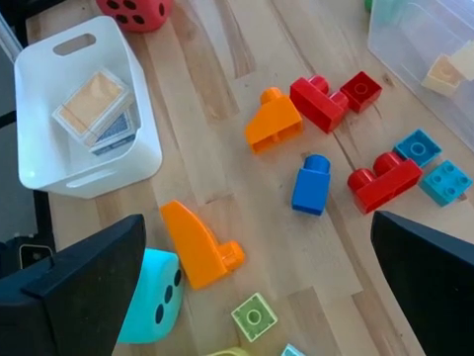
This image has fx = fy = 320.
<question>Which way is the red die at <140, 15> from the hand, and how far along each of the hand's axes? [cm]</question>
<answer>left 14.2, up 11.0 and forward 38.8</answer>
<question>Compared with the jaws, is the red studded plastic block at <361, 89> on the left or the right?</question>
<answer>right</answer>
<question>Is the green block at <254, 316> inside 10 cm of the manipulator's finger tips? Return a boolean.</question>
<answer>False</answer>
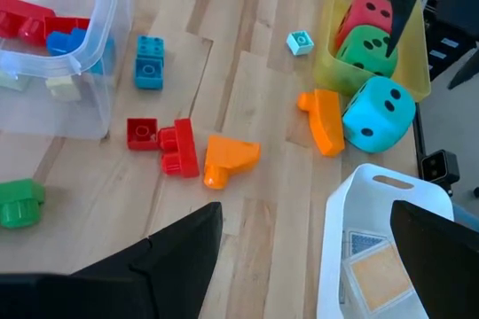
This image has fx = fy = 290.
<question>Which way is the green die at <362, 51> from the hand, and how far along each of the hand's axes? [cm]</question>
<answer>right 10.5, up 6.5 and forward 35.5</answer>
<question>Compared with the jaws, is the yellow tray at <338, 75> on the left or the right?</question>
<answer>right</answer>
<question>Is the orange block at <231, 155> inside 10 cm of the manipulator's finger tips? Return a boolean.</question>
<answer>False</answer>
